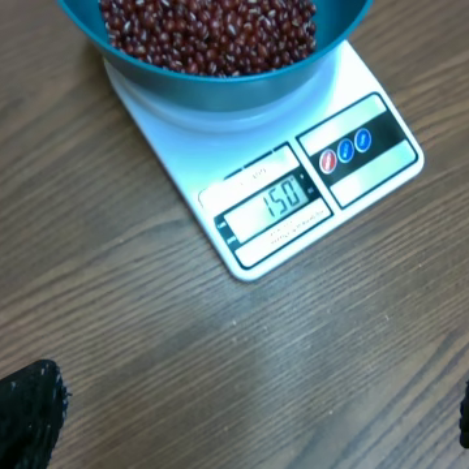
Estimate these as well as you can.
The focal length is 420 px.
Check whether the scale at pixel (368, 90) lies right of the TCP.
yep
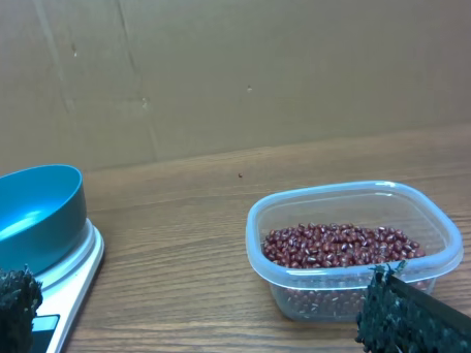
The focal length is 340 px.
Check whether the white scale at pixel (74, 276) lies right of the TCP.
nope
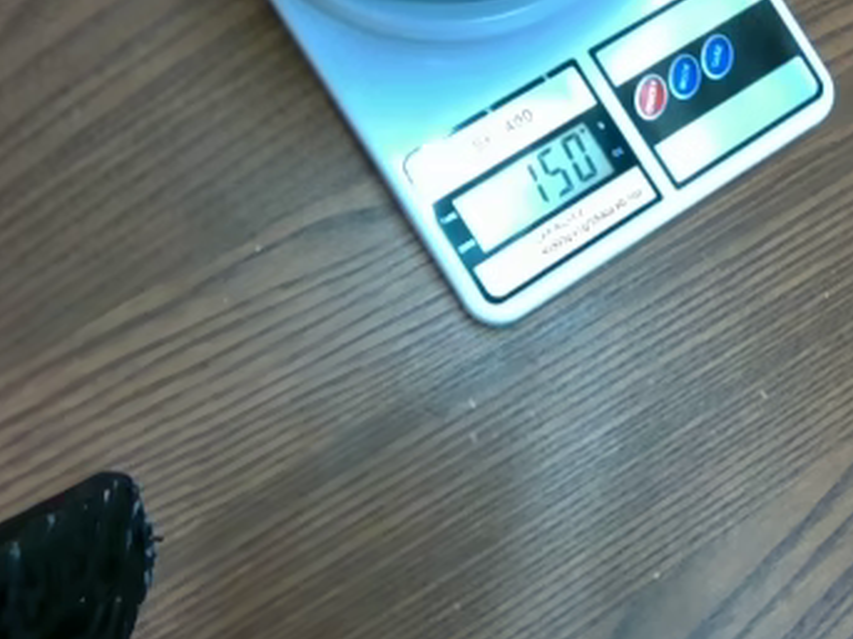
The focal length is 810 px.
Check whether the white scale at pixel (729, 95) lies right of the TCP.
yep
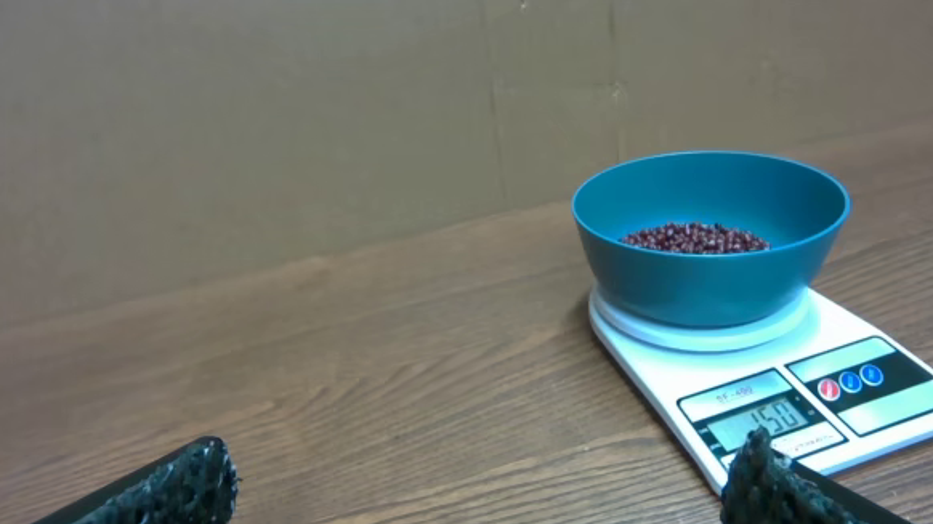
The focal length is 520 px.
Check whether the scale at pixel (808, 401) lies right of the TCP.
yep
